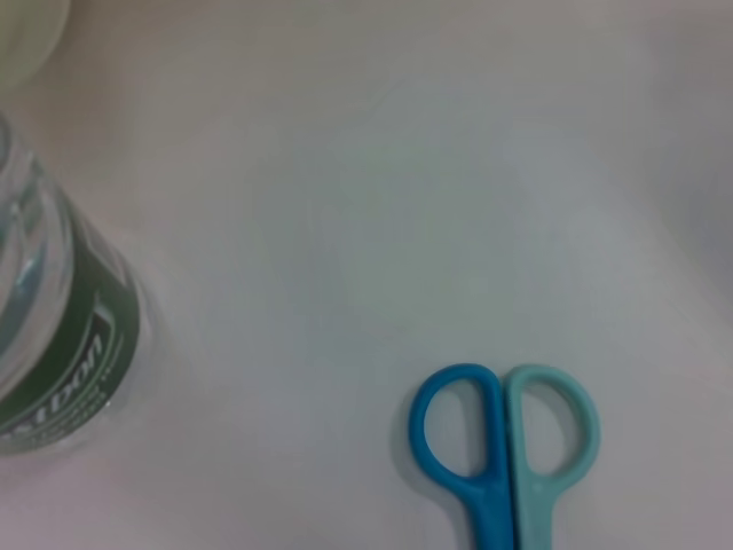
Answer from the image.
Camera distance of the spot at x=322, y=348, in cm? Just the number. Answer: 20.2
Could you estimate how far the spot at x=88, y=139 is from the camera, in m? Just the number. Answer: 0.212
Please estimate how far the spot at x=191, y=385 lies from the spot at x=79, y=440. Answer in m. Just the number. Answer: 0.032
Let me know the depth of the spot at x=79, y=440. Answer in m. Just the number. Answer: 0.180
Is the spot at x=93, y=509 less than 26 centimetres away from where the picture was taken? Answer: yes
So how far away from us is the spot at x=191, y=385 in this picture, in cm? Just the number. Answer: 19.7
